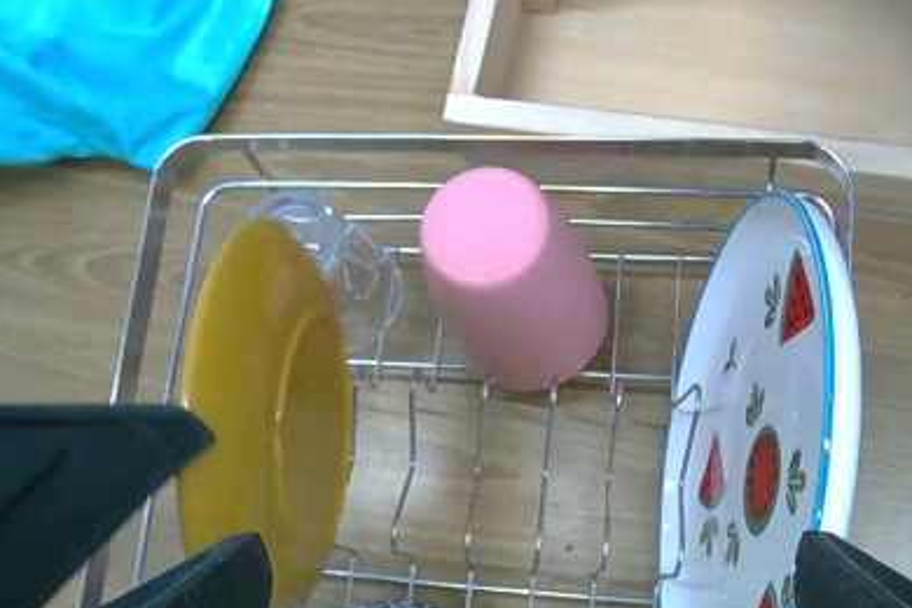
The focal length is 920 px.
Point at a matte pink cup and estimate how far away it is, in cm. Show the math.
Location: (508, 272)
Edge pixels: (443, 320), (578, 236)
Size in the image = sqrt((578 - 443)^2 + (320 - 236)^2) = 159 px
Physical size ≈ 6.7 cm
Depth = focal length * physical size / size in the image = 920 * 6.7 / 159 = 38.8 cm
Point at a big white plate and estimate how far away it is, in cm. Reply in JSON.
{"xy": [770, 372], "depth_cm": 35.2}
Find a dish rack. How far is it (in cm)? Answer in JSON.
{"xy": [503, 510], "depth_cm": 47.6}
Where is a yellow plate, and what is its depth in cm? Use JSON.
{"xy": [265, 382], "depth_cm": 28.6}
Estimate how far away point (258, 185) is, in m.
0.497
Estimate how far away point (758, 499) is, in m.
0.349
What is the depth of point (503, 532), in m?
0.474
